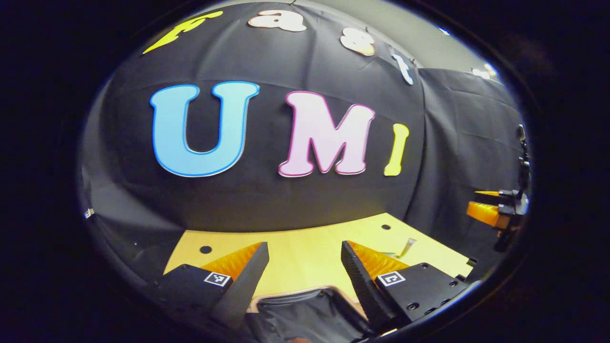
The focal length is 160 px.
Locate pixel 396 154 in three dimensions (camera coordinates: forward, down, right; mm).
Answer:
(636, -106, 444)

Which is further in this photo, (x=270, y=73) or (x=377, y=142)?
(x=377, y=142)

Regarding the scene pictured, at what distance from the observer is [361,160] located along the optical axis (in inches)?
22.44

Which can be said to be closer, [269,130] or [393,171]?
[269,130]

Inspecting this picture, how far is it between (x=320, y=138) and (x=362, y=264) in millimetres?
457

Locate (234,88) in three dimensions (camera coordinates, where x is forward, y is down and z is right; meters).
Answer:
(0.350, -0.286, -0.205)

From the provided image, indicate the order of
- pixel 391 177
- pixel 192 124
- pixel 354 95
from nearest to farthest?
pixel 192 124
pixel 354 95
pixel 391 177

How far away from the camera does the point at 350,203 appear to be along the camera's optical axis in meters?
0.643

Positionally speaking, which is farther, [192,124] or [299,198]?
[299,198]

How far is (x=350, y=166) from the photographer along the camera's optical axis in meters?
0.562

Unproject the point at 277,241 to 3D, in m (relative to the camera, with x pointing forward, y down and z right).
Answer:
(0.566, 0.317, -0.109)

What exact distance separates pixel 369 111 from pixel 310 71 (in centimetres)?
28.7

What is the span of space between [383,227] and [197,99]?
99.6 centimetres

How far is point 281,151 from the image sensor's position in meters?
0.468

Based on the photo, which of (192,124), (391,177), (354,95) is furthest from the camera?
(391,177)

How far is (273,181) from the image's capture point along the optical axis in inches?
19.57

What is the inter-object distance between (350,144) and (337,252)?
1.563 ft

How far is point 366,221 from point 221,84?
923 millimetres

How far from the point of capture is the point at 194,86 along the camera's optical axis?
0.298 meters

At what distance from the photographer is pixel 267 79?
37.6cm

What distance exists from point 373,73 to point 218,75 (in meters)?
0.622

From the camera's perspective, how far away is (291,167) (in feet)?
1.621

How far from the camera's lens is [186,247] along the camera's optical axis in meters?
0.417
